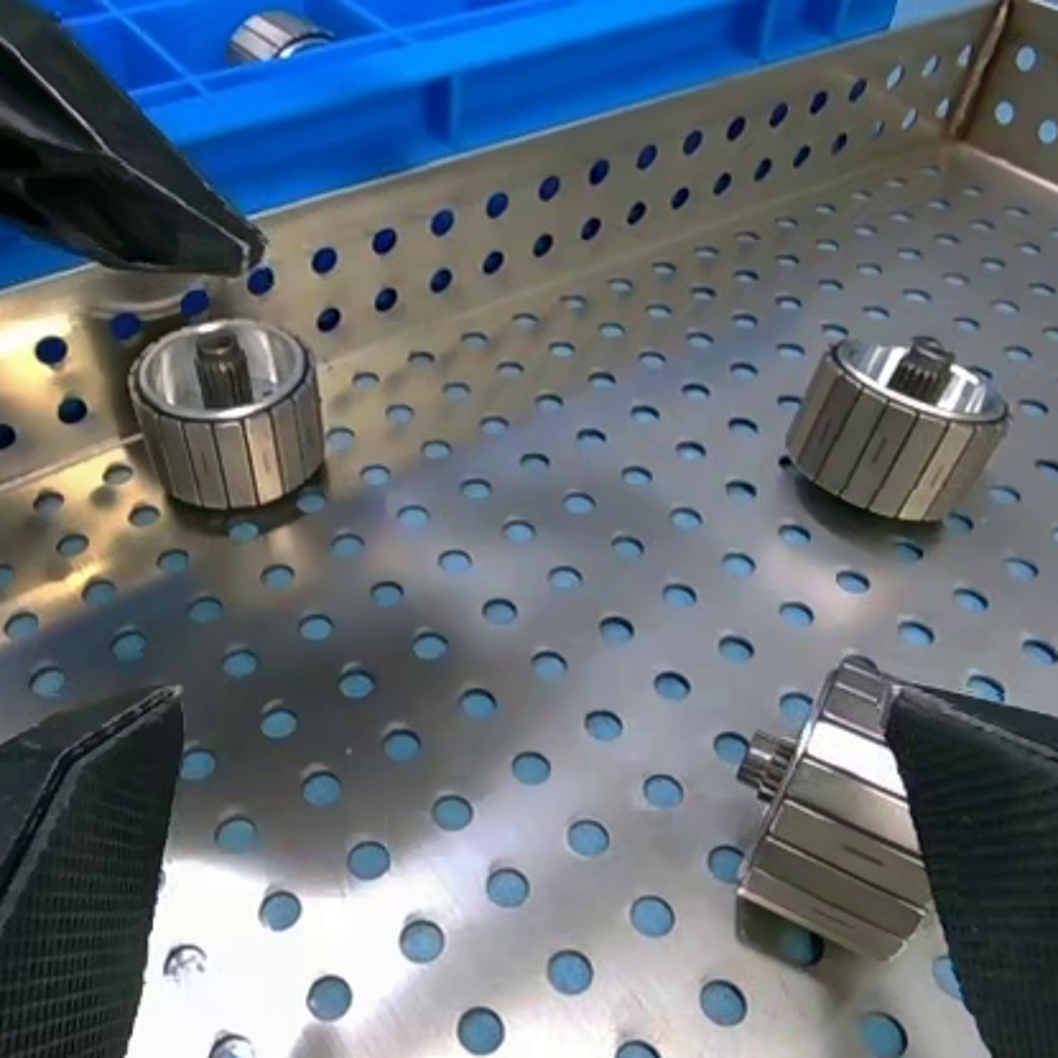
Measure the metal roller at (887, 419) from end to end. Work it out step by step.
Real size ≈ 3.8 cm
Edge pixels: (813, 378), (980, 471)
Apparent size = √((980 − 813)² + (471 − 378)²) = 191 px
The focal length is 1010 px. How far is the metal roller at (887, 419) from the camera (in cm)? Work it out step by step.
Distance = focal length × real size ÷ apparent size = 1010 × 3.8 ÷ 191 = 20.1 cm
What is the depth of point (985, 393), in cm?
20.2
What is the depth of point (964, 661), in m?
0.19
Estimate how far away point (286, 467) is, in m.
0.21
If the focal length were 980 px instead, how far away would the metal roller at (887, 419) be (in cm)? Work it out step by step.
Distance = focal length × real size ÷ apparent size = 980 × 3.8 ÷ 191 = 19.5 cm
